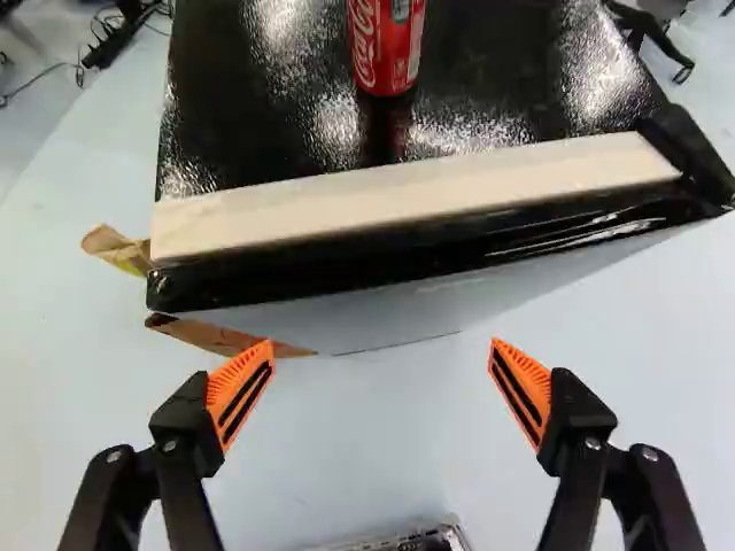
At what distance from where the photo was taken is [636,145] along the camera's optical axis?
0.770 ft

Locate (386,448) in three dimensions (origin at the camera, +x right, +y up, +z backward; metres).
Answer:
(0.022, -0.512, -0.872)

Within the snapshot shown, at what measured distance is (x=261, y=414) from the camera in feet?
2.966

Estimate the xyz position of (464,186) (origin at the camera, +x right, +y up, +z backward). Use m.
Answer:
(0.068, 0.081, -0.221)

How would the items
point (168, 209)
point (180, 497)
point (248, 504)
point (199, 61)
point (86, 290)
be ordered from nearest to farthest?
1. point (180, 497)
2. point (168, 209)
3. point (199, 61)
4. point (248, 504)
5. point (86, 290)

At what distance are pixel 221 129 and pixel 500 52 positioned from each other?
0.275 metres

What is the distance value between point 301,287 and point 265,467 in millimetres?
911

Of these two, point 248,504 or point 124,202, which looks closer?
point 248,504

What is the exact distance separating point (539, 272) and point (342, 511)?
36.13 inches

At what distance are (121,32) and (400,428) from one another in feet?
7.579

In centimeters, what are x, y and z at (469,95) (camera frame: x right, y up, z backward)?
(8.2, 17.5, -25.0)

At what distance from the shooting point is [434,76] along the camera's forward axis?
25.7cm

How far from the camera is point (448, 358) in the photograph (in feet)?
3.122

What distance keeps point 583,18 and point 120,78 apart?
2012mm

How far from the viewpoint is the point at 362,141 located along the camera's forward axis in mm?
235

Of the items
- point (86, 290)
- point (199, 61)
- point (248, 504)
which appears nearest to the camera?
point (199, 61)

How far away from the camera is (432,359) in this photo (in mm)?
951

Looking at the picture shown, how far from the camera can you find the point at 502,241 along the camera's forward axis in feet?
0.719

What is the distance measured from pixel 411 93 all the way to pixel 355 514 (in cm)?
103.2

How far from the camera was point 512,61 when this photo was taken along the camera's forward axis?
26.3cm

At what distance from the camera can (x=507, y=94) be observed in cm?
25.1

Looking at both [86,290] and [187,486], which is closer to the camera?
[187,486]
